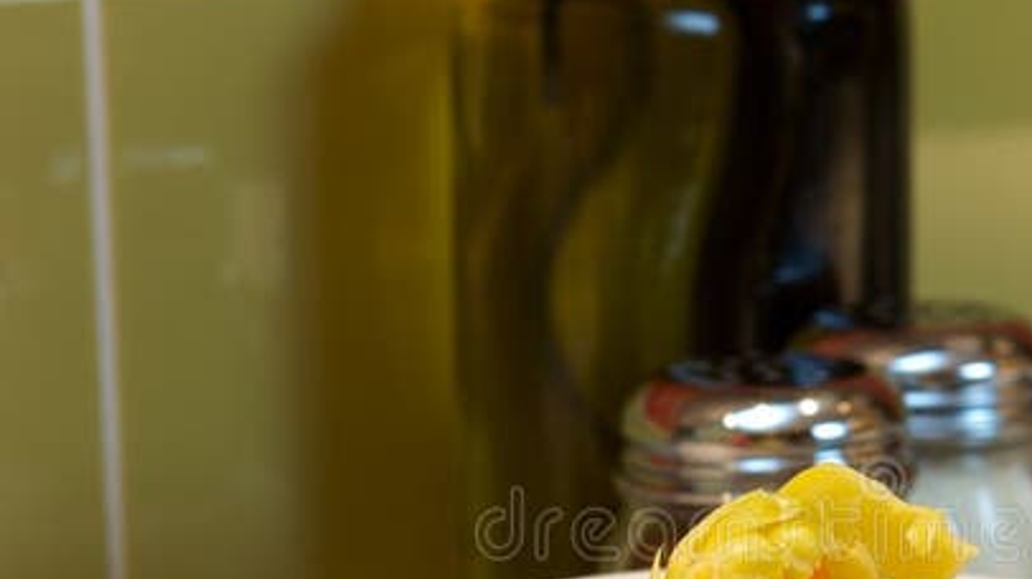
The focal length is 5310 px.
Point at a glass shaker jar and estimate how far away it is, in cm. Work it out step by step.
Location: (746, 438)
Edge pixels: (618, 476), (896, 392)
Apparent span = sqrt((896 - 618)^2 + (476 - 392)^2) = 290 px
Real span ≈ 7.0 cm
Distance from the camera = focal length * real span / apparent span = 5310 * 7.0 / 290 = 128.2 cm
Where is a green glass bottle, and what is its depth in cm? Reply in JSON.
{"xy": [570, 143], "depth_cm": 134.6}
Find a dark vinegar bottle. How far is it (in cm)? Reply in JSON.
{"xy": [801, 36], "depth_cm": 135.6}
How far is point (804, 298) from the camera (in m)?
1.368
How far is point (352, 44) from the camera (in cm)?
138.5
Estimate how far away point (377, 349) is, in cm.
140.6
